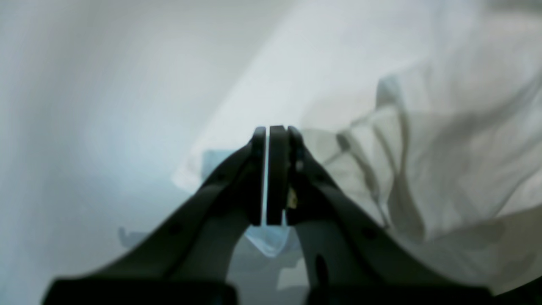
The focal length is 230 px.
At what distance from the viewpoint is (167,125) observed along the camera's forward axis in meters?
0.157

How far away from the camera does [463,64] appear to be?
137 millimetres

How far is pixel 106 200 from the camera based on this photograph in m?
0.170

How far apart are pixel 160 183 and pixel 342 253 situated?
0.143 metres

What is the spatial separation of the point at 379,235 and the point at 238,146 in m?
0.111

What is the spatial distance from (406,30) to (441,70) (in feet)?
0.108

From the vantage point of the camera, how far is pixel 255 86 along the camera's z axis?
14.8 cm

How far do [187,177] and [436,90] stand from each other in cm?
17.1

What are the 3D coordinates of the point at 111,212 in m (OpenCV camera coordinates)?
(-0.124, 0.043, 0.172)

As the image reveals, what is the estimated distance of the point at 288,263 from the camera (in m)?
0.168

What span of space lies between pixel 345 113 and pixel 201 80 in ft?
0.312

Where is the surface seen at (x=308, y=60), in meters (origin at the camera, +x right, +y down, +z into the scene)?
(0.021, -0.059, 0.143)

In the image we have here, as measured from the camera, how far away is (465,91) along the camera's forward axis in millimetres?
138

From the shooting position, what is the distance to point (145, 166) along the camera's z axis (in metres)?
0.163

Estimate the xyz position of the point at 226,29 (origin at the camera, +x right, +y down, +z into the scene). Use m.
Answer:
(-0.031, -0.079, 0.144)

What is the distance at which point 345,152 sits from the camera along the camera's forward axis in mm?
140

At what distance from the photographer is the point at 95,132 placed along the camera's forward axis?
0.533 ft

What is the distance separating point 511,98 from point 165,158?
22.3 centimetres
